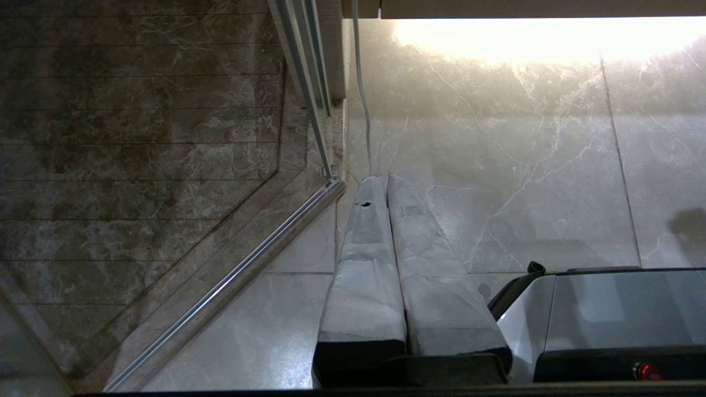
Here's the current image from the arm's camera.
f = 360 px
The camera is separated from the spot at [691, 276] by 42.1cm.
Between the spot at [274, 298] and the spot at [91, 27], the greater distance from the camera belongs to the spot at [91, 27].
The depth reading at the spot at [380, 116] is 73.2cm.
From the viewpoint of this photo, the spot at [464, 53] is 76.6cm away.
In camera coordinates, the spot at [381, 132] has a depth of 72.3cm.
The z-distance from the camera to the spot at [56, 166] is 68.0cm.
